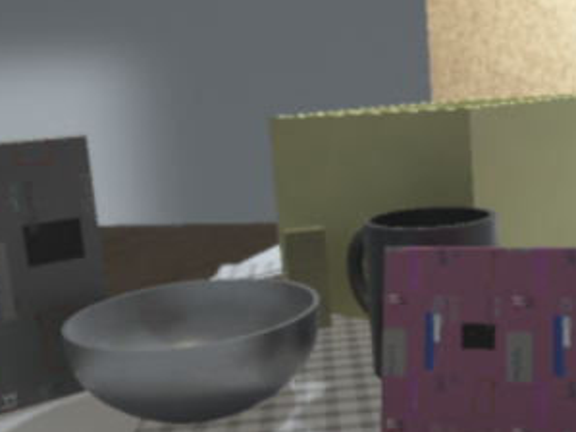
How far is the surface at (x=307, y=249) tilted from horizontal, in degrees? roughly 90°
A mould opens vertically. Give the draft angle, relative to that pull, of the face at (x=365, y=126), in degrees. roughly 0°
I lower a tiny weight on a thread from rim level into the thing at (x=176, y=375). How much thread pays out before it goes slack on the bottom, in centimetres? roughly 4.2 cm
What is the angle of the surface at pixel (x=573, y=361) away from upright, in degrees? roughly 18°
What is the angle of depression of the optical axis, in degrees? roughly 9°
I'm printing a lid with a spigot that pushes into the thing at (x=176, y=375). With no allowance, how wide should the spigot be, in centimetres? roughly 11.6 cm
